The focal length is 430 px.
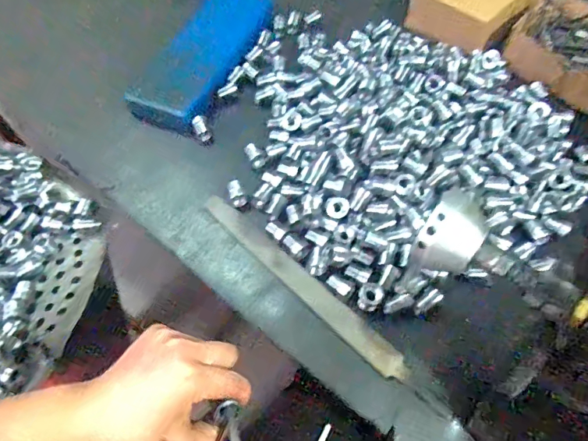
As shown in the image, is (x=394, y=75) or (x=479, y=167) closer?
(x=479, y=167)

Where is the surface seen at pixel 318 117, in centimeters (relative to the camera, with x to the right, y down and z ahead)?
(2.8, -11.6, 48.9)

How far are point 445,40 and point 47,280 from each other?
0.583 meters

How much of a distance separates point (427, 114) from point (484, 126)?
67 mm

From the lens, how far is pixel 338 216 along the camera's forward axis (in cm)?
42.9

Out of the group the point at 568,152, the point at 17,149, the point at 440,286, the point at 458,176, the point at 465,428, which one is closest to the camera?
the point at 465,428

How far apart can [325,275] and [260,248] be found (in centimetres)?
7.2

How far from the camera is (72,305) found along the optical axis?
0.455m

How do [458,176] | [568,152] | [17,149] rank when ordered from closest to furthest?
1. [458,176]
2. [568,152]
3. [17,149]

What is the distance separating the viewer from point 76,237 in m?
0.515

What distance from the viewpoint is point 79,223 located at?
496mm

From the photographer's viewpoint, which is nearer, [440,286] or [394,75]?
[440,286]

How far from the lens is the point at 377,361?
375 millimetres

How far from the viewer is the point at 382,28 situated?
0.593 m

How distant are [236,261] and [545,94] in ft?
1.401

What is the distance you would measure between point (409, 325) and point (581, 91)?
0.385m

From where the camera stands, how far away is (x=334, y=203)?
0.429 meters

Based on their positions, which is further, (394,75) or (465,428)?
(394,75)

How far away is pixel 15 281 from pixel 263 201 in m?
0.281

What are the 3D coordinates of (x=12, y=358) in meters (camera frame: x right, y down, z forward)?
(-0.262, 0.129, 0.405)

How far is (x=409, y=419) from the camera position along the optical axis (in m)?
0.356

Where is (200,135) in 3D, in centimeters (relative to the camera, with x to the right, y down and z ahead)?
(-11.0, -10.0, 50.7)

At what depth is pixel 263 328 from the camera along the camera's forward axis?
1.320 feet
